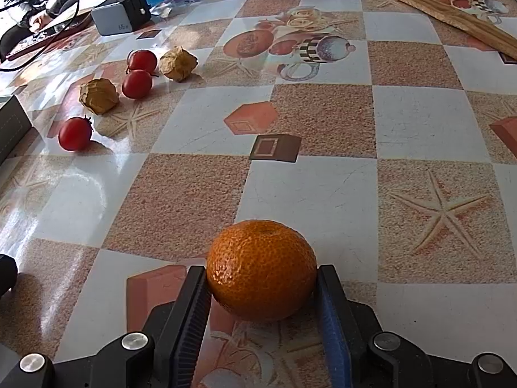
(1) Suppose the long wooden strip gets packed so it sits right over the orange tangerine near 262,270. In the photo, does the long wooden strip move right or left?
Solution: left
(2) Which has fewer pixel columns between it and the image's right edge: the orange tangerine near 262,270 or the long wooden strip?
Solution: the long wooden strip
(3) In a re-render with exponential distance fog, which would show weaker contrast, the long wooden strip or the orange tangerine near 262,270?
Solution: the long wooden strip
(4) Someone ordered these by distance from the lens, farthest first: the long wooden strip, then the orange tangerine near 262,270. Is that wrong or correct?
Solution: correct
